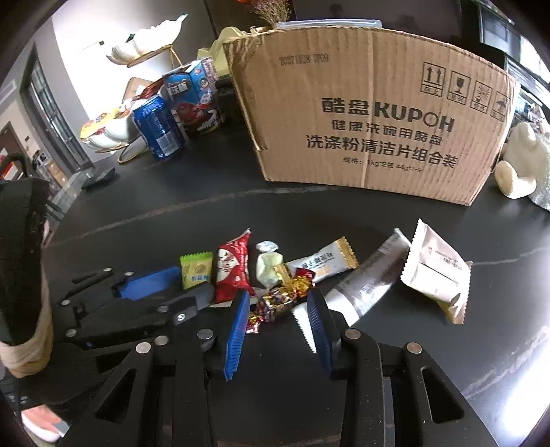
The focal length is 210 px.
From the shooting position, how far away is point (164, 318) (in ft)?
0.320

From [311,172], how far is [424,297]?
0.148 metres

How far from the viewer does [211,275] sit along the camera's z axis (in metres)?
0.162

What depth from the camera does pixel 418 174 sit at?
0.152 meters

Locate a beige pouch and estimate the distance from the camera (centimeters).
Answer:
[435,272], 10.9 centimeters

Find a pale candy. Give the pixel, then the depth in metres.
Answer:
(268, 268), 0.156 metres

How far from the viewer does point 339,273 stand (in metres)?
0.148

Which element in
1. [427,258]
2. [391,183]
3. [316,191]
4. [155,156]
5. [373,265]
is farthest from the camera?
[155,156]

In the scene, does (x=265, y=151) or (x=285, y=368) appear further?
(x=265, y=151)

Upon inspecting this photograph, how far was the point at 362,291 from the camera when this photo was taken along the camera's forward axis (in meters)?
0.127

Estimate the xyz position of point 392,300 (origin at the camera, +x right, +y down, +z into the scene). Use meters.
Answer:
(0.082, 0.046, 0.132)

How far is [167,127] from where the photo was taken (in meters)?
0.275

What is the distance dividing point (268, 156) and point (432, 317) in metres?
0.195

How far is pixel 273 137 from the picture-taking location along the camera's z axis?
168 mm

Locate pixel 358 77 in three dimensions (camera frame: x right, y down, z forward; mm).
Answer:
(53, -104, 103)

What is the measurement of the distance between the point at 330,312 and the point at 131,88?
247.4 cm

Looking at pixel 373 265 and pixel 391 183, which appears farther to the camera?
pixel 391 183

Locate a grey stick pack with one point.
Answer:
(373, 282)

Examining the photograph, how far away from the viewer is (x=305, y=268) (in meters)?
0.148

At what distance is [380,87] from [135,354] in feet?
0.635

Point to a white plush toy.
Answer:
[519, 165]
